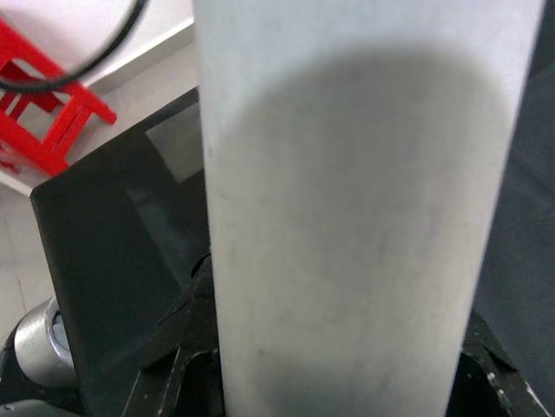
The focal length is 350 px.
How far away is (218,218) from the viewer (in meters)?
0.055

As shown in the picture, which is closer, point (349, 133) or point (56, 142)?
point (349, 133)

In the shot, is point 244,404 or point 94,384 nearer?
point 244,404

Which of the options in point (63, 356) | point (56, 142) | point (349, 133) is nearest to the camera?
point (349, 133)

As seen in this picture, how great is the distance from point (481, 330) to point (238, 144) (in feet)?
0.195

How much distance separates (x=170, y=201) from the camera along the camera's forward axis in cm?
23.7

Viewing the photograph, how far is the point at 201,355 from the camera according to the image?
0.061 m

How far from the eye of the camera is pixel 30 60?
902 mm

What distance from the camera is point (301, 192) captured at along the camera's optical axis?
47 millimetres

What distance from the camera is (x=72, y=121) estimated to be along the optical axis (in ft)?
3.421

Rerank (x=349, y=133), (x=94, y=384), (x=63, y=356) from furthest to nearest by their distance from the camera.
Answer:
(x=63, y=356), (x=94, y=384), (x=349, y=133)

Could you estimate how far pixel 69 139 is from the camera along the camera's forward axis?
1042 millimetres

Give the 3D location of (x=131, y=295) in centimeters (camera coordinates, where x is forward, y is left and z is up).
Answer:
(21.2, 9.0, -5.5)

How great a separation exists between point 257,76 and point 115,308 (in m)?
0.208

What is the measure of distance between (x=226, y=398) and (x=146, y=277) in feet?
0.561

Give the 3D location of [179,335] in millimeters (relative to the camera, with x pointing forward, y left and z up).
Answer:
(64, 18, -24)

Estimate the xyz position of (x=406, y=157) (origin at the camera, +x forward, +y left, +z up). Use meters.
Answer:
(0.044, -0.016, 0.006)

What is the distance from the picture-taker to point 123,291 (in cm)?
21.4

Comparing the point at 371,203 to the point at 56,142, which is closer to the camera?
the point at 371,203

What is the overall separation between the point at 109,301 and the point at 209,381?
17.9 cm

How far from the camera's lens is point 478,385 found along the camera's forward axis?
61mm

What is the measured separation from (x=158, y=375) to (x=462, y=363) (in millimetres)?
54
